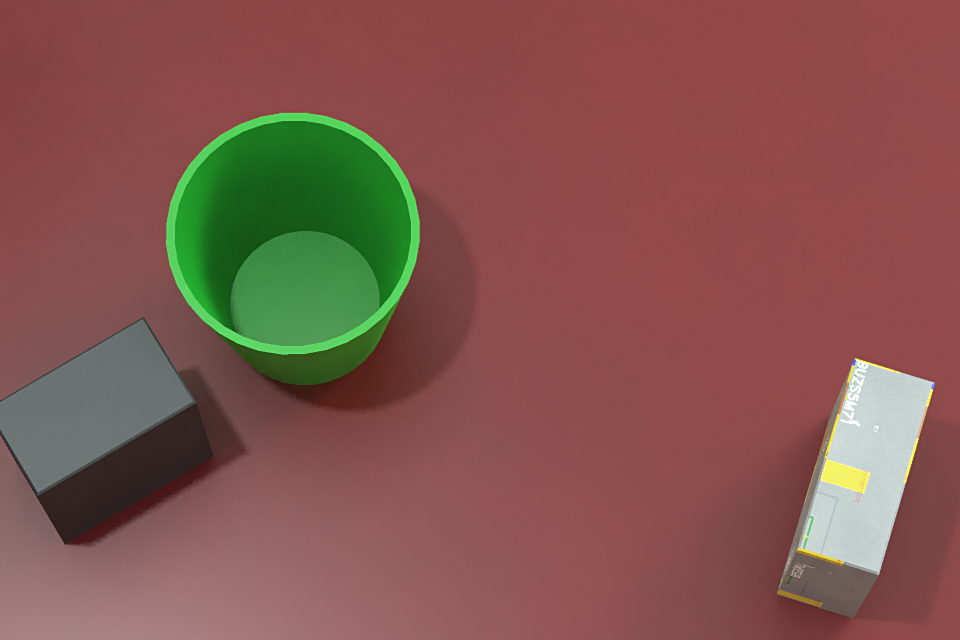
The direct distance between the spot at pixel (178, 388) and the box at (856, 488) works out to 23.9 centimeters.
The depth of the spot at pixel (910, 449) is 114.4 centimeters.
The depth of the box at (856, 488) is 114.0 centimeters.
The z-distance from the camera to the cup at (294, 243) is 124.5 centimeters.
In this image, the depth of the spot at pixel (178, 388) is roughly 114.9 centimeters.
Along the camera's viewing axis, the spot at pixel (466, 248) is 124.8 centimeters out.
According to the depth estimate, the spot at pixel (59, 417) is 114.6 centimeters from the camera.
